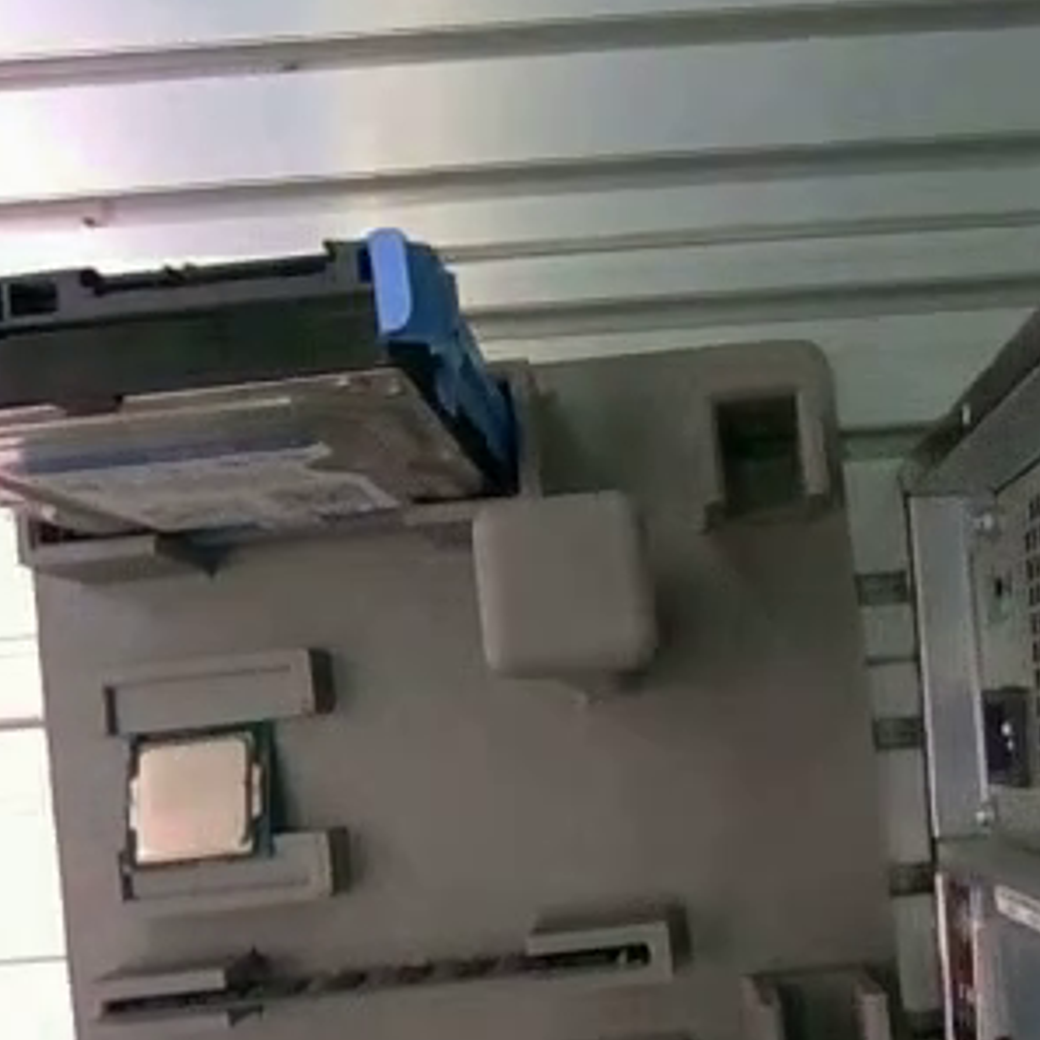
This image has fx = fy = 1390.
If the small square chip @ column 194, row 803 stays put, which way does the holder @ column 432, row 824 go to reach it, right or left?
Left
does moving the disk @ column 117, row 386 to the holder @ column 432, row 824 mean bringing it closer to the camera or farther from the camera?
Farther
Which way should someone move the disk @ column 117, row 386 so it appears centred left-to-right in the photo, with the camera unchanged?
Right
